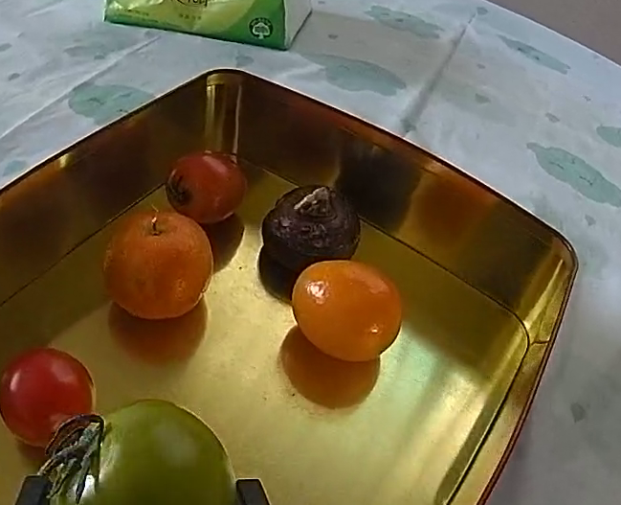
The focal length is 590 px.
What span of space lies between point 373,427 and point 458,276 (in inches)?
3.46

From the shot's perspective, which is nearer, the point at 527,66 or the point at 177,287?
the point at 177,287

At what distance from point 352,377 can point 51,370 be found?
107mm

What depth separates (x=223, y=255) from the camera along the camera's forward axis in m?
0.24

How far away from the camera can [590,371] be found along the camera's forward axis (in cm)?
23.8

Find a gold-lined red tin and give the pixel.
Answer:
(499, 441)

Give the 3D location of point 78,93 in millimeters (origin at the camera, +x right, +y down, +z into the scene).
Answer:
(-131, -98, 321)

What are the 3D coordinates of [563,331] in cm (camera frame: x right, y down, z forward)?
(11.8, 3.0, 25.1)

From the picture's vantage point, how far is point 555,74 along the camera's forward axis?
0.47 m

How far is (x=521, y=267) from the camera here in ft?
0.77

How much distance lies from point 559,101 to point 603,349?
0.25 m

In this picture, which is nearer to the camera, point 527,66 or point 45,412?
point 45,412

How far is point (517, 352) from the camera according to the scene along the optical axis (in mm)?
236

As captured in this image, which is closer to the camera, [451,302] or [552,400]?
[552,400]

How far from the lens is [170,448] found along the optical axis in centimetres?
9.8

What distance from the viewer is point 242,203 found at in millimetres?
268

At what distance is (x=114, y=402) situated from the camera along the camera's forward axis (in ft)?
0.61

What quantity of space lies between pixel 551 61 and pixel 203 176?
39.1cm
